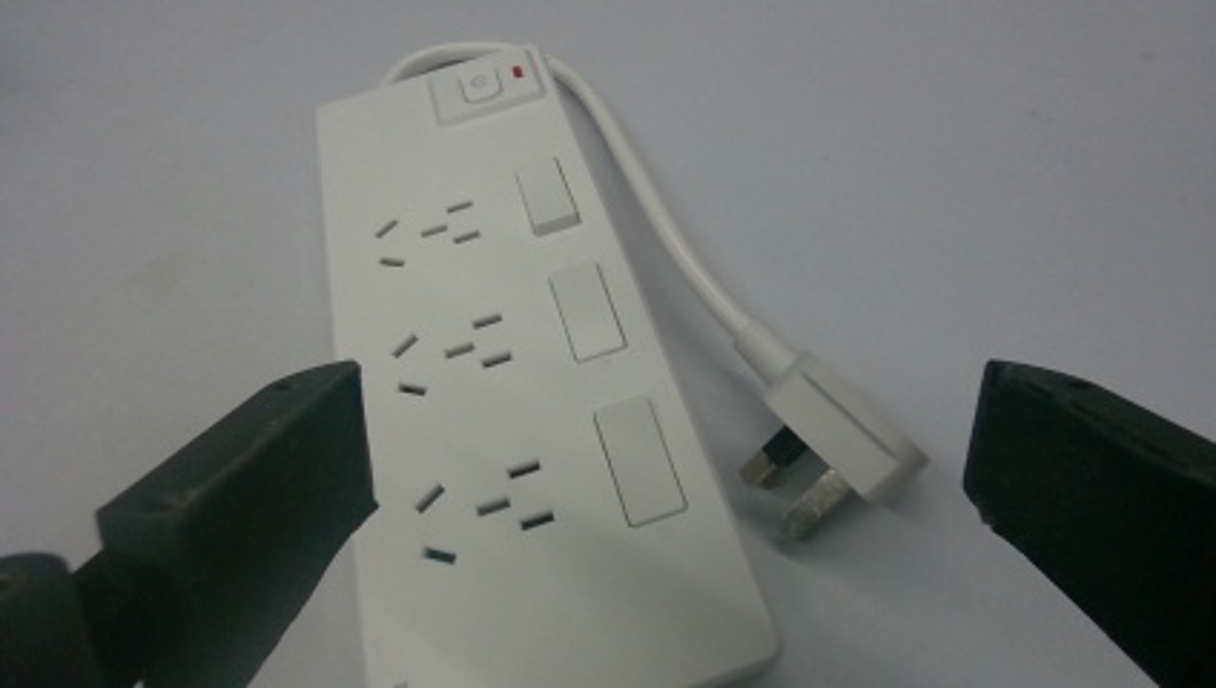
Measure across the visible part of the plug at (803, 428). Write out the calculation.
Real span: about 3.5 cm
Opposite edges: (748, 484), (848, 384)
Apparent span = sqrt((848 - 748)^2 + (484 - 384)^2) = 141 px
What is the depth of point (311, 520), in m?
0.075
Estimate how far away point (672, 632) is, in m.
0.129
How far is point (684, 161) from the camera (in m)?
0.225
